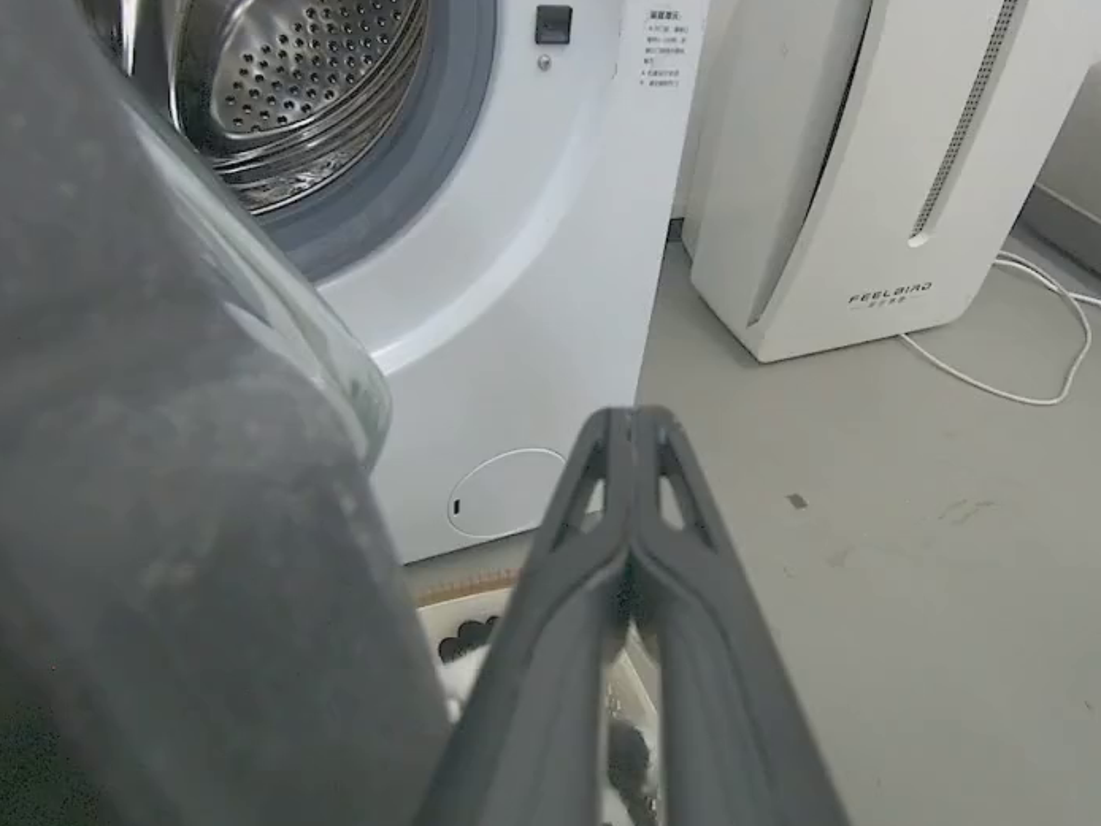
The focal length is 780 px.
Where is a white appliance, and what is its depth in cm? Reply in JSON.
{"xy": [879, 151], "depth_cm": 84.4}
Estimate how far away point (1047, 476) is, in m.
0.95
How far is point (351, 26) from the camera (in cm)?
70.1
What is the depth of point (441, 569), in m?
0.71
